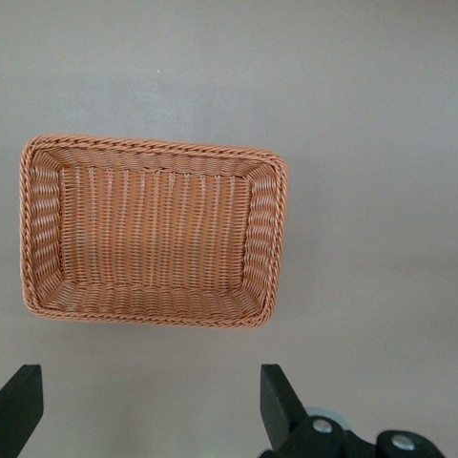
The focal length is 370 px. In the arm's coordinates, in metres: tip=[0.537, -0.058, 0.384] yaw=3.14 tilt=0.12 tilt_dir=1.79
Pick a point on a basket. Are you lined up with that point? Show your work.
Basket: pixel (144, 231)
Where the gripper would land: (161, 222)
Offset right in the image ~ -0.025 m
Offset up in the image ~ -0.012 m
Image right, in the arm's axes = (cos(yaw), sin(yaw)) = (cos(3.14), sin(3.14)) = (-1.000, 0.002)
Image up, in the arm's axes = (-sin(yaw), cos(yaw)) = (-0.002, -1.000)
Move = offset right * image right + offset up * image up = -0.025 * (-1.000, 0.002) + (-0.012) * (-0.002, -1.000) = (0.025, 0.012) m
Goal = tip + move = (0.537, -0.058) + (0.025, 0.012) = (0.562, -0.046) m
Length of the move = sqrt(0.025**2 + 0.012**2) = 0.028 m
Lined up (within 0.02 m)? 0.028 >= 0.02, so no
